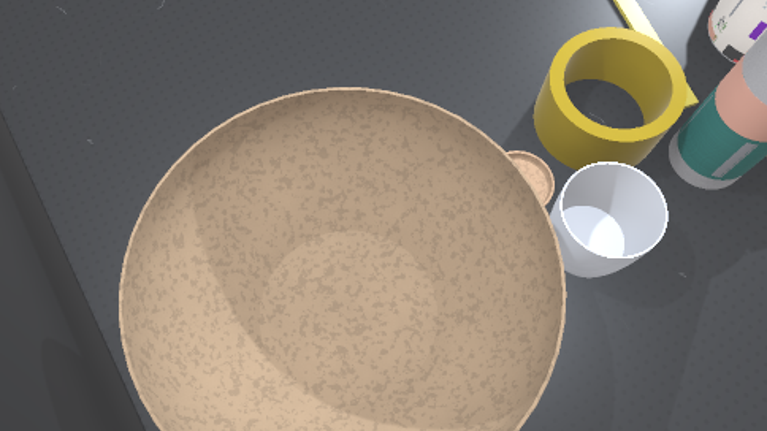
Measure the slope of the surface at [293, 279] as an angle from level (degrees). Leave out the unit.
0

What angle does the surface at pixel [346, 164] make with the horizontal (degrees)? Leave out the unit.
46

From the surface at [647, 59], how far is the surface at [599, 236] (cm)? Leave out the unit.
13.6

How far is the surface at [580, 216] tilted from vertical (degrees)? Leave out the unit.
90

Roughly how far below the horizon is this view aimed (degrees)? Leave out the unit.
66

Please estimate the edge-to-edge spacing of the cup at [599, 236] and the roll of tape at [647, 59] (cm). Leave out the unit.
2.2

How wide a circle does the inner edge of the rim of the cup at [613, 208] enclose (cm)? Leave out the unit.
6.5

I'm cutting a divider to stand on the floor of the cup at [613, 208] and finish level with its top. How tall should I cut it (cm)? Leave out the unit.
5.5

